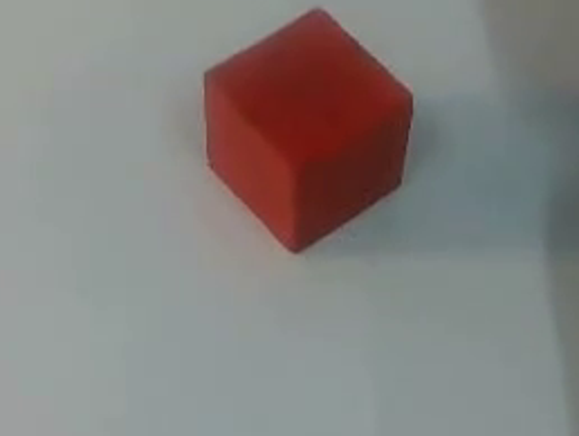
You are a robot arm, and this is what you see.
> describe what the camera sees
A single red cube sits on a plain white surface, with soft shadows to its right.
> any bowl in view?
No, no bowl
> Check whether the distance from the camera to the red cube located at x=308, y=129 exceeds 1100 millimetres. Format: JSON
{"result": false}
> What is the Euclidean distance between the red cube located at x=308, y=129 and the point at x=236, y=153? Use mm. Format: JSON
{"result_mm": 32}
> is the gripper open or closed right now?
Can't tell, no jaws clearly visible
